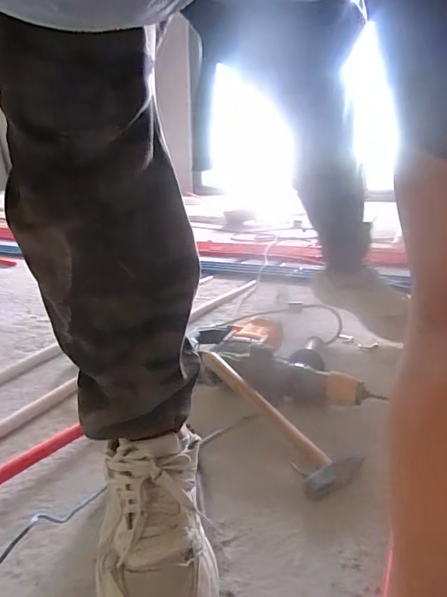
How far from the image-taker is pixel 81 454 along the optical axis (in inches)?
26.01

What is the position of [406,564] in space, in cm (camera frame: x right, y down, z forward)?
(9.9, 14.4, 24.4)

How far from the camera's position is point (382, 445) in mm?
693

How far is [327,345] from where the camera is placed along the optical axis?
105.3 cm

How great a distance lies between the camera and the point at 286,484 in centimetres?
59.5

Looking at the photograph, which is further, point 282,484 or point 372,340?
point 372,340

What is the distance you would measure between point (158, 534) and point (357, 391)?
0.433 metres

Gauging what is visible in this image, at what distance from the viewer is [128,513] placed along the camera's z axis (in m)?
0.443

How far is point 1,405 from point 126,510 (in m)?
0.441

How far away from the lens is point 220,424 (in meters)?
0.749

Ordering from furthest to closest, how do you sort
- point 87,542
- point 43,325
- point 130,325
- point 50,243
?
point 43,325 > point 87,542 > point 130,325 > point 50,243

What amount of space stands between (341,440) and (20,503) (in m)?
0.472

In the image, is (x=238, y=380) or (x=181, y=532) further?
(x=238, y=380)

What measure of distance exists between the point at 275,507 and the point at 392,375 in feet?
1.644

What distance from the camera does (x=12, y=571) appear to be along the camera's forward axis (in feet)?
1.526

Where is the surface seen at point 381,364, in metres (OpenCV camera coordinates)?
(0.344, 0.144, 0.979)

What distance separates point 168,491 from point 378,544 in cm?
24.1

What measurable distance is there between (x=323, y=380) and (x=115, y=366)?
0.460 metres

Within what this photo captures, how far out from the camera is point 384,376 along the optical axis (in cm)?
95.9

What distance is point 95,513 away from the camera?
0.534 m

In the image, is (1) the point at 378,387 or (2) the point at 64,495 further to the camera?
(1) the point at 378,387

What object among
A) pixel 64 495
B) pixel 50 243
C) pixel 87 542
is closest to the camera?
pixel 50 243

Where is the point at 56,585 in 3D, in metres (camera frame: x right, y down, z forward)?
(-0.169, 0.289, 0.454)
